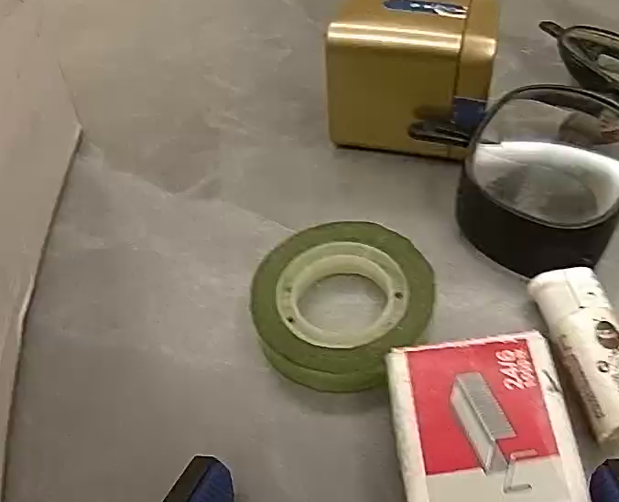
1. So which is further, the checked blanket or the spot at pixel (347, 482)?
not visible
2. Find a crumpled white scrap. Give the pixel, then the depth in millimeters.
no crumpled white scrap in this image
